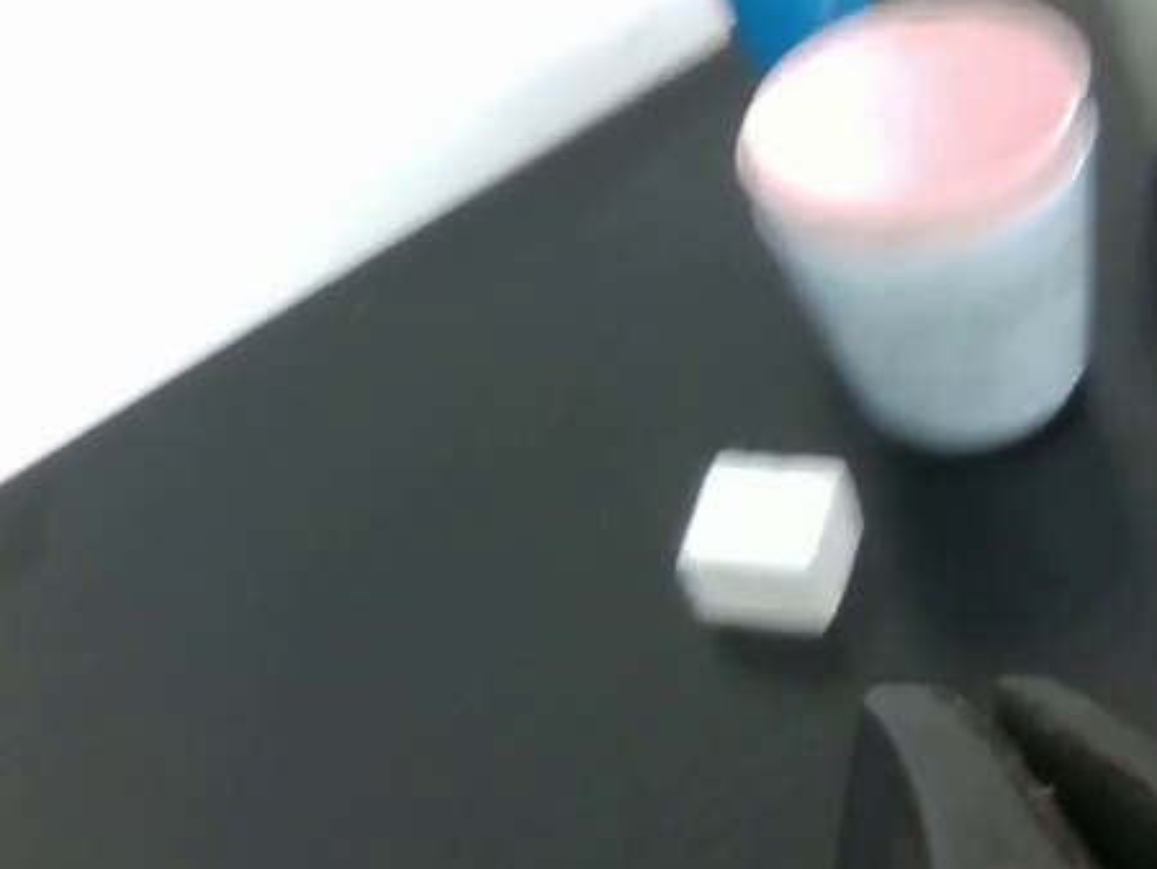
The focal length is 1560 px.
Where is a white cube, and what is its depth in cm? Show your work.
Position in the image: (762, 536)
Edge pixels: (686, 530), (854, 554)
Apparent size = √((854 - 686)² + (554 - 530)²) = 170 px
Actual size ≈ 4.4 cm
Depth = focal length × actual size / apparent size = 1560 × 4.4 / 170 = 40.4 cm
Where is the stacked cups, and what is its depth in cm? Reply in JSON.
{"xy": [937, 232], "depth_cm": 36.7}
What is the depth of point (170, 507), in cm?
55.9
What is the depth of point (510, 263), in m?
0.590
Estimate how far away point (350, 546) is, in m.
0.506
